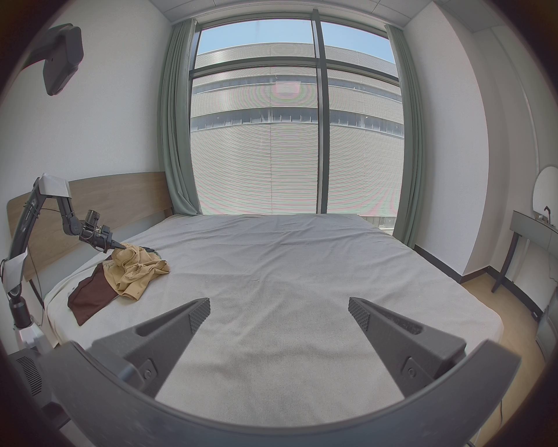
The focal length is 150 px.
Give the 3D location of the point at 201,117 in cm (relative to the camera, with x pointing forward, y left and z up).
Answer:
(126.8, 80.9, 110.5)

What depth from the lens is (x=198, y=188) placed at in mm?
1471

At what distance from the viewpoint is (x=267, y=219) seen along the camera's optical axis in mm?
1289

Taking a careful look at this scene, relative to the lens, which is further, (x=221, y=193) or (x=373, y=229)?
(x=221, y=193)

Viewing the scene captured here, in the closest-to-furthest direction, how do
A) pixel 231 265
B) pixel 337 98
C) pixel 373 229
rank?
pixel 231 265, pixel 373 229, pixel 337 98

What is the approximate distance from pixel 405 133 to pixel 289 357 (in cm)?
198.2

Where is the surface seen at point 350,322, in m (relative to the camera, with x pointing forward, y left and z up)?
(0.336, -0.193, -0.263)

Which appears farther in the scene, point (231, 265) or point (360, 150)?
point (360, 150)

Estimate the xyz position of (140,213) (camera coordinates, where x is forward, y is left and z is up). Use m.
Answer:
(1.018, 1.192, 0.091)

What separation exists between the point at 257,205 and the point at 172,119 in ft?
4.157

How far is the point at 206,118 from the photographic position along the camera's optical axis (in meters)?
1.275

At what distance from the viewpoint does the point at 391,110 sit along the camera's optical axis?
3.817 ft

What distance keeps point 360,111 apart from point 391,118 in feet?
1.300

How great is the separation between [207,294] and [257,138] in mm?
1428

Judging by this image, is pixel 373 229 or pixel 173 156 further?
pixel 173 156

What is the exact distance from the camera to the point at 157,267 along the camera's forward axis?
1.670ft

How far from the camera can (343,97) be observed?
3.847 feet

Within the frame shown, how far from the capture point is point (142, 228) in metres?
1.046

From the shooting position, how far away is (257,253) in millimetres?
722

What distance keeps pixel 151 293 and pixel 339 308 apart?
64.4 cm

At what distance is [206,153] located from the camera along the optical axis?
137.9cm

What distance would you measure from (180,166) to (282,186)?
1.049m

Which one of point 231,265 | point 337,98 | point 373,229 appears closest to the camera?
point 231,265
